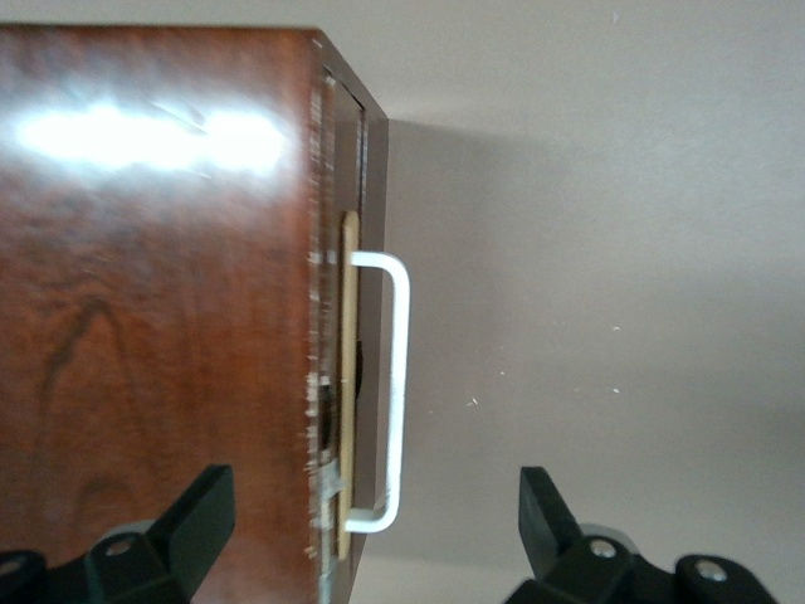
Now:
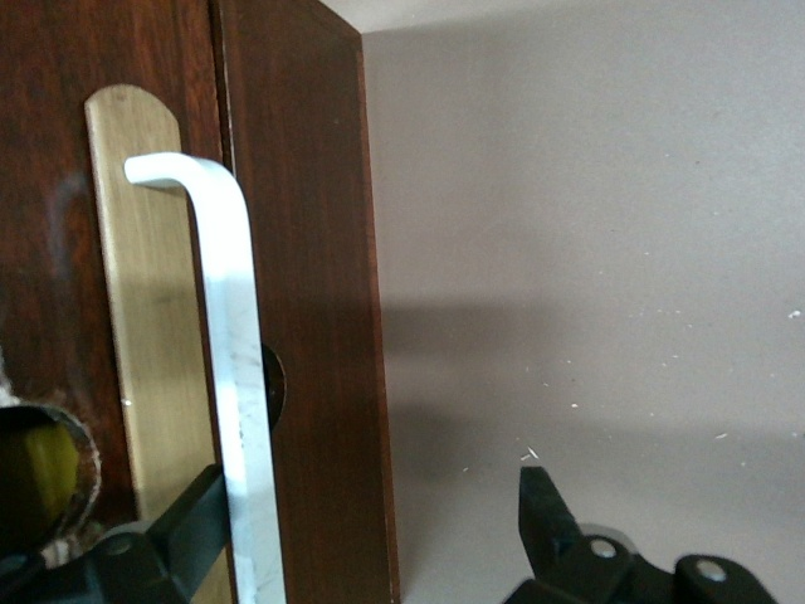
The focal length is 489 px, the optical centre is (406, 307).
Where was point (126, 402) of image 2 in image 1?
[349, 380]
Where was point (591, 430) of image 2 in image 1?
[513, 385]
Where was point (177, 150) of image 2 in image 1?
[358, 238]
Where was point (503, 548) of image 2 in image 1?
[454, 457]
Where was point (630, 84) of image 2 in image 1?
[555, 193]
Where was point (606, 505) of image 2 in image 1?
[517, 427]
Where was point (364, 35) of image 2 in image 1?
[390, 120]
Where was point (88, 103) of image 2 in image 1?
[347, 227]
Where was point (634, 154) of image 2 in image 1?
[552, 232]
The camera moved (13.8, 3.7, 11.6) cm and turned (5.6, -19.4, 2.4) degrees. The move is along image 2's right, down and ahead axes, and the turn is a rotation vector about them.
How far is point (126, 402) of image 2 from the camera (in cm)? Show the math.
In image 1: (349, 380)
Lens distortion: small
With the camera's turn undone = (349, 380) rotated by (-5.6, 19.4, -2.4) degrees = (522, 431)
Shift in x = 522 − 126 = 396 px
Pixels from centre = 522 − 406 = 116 px
Depth = (focal length × move right − pixels from centre × move ahead) / shift = (489 × 13.8 − 116 × 11.6) / 396 = (6748.2 − 1345.6) / 396 = 5402.6 / 396 = 13.6 cm
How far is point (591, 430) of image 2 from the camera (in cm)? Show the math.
In image 1: (513, 385)
Lens distortion: small
With the camera's turn undone = (513, 385) rotated by (-5.6, 19.4, -2.4) degrees = (719, 442)
Shift in x = 719 − 591 = 128 px
Pixels from centre = 719 − 406 = 313 px
Depth = (focal length × move right − pixels from centre × move ahead) / shift = (489 × 13.8 − 313 × 11.6) / 128 = (6748.2 − 3630.8) / 128 = 3117.4 / 128 = 24.4 cm
